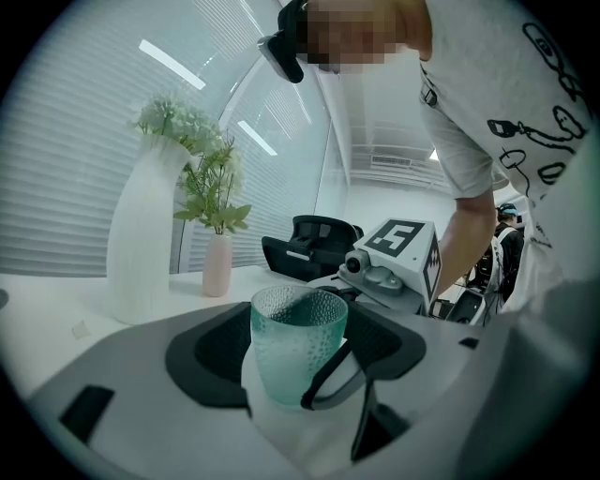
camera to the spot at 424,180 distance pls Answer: Roughly 238.9 cm from the viewpoint.
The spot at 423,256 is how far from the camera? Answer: The camera is 9.1 cm from the spot at 423,256.
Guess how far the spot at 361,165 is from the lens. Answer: The spot at 361,165 sits about 302.0 cm away.
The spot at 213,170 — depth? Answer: The spot at 213,170 sits about 21.8 cm away.
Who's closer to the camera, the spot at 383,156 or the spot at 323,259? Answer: Going with the spot at 323,259.
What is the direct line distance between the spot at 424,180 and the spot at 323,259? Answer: Around 358.4 cm.
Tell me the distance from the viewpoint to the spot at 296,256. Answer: Roughly 46.5 cm from the viewpoint.
